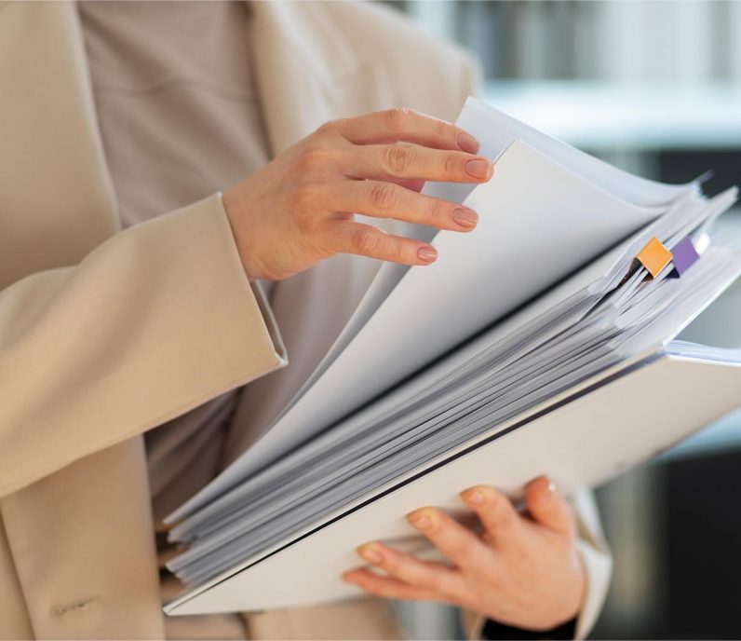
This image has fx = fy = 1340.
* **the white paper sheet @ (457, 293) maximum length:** 28.0cm.
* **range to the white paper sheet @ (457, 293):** 70.0cm.
